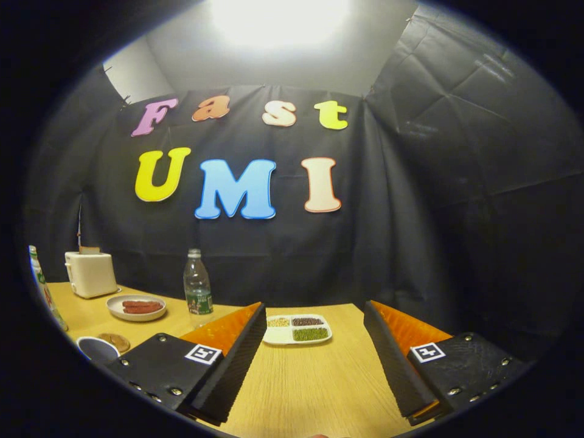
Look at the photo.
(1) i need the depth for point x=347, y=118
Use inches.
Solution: 38 in
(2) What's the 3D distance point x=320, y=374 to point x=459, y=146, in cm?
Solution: 75 cm
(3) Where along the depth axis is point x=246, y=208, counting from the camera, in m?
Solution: 0.83 m
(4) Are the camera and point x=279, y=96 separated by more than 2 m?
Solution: no
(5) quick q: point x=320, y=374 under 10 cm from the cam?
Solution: no
